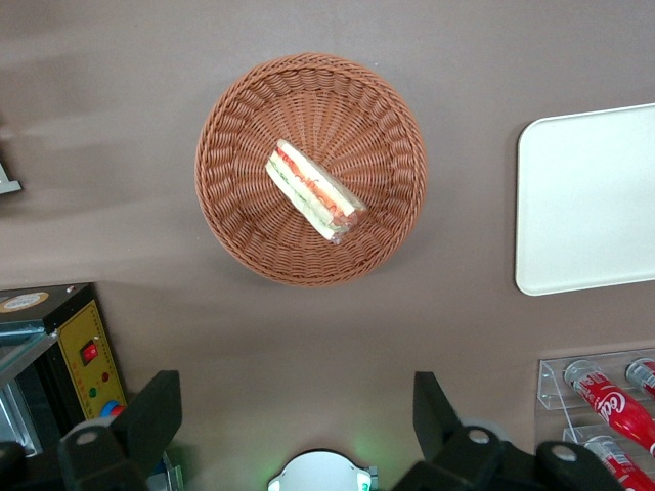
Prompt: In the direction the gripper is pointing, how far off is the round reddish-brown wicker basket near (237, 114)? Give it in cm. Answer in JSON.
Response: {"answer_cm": 36.5}

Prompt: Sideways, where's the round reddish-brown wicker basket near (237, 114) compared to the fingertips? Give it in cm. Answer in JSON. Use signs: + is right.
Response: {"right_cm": -10.1}

